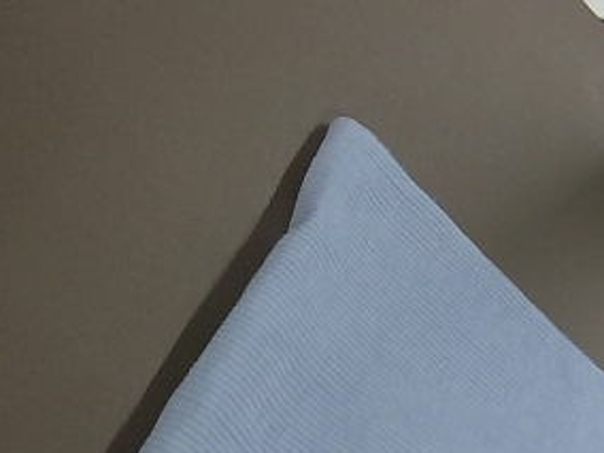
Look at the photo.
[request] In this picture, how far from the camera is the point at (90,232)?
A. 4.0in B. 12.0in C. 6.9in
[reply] B
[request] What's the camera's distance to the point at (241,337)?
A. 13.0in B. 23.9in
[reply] A
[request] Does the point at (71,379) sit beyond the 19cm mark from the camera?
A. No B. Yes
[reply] B
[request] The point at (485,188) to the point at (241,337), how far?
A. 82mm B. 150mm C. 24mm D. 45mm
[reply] B
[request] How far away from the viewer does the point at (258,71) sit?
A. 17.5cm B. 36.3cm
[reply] B
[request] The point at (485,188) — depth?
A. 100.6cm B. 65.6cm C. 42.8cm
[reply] C
